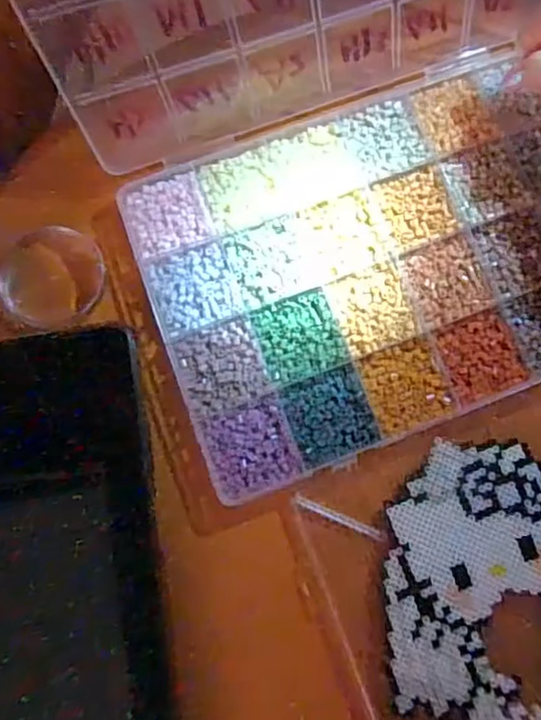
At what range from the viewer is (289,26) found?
21.0 centimetres

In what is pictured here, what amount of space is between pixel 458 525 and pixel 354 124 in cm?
16.3

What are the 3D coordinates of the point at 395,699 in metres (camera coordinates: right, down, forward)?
(0.044, 0.115, 0.224)

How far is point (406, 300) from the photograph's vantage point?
0.236 metres

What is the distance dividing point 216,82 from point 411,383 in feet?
0.450

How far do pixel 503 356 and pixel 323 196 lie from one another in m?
0.096

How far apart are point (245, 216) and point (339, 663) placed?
0.169m

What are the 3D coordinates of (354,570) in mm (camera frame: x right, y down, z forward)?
(31, 75, 231)

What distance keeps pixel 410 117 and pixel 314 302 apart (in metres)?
0.088

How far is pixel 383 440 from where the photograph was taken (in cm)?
23.1

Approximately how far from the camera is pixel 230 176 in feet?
0.797

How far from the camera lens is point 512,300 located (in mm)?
234

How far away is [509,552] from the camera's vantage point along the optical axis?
0.747ft

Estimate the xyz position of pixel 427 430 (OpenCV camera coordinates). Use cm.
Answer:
(6.0, 2.6, 23.2)

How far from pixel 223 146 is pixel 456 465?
0.512ft

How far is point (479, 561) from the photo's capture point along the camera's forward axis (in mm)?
228

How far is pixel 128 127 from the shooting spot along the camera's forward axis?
228mm

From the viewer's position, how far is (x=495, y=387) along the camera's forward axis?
23.2 cm
